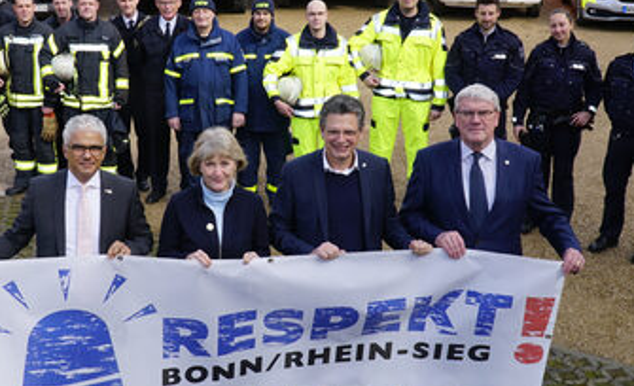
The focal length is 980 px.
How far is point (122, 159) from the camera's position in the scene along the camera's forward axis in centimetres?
956

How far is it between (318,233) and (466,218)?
74cm

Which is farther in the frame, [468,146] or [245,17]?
[245,17]

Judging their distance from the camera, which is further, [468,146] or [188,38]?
[188,38]

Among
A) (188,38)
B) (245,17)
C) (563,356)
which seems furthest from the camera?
(245,17)

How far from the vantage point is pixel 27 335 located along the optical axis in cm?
474

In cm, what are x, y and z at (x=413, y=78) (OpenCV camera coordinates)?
(85, -101, 874)

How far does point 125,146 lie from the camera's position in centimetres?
937

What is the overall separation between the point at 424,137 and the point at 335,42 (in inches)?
51.9

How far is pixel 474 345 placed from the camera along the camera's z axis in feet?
16.8

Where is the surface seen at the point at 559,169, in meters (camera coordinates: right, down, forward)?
(2.10, -0.21, 8.83)

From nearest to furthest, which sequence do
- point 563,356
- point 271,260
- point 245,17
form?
point 271,260 → point 563,356 → point 245,17

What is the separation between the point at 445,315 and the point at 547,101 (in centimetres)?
399

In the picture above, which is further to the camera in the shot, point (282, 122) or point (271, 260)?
point (282, 122)

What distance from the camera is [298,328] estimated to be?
4.99 metres

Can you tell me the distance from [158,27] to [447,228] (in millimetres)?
4915

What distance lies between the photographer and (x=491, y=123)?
494 cm

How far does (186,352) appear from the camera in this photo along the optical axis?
4922 mm

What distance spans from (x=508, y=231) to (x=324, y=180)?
3.17 feet

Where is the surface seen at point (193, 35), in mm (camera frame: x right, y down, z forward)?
(-1071, -1381, 8484)

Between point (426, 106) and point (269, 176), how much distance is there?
5.25 feet

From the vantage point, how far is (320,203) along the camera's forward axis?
492cm

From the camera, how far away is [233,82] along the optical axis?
8618 millimetres
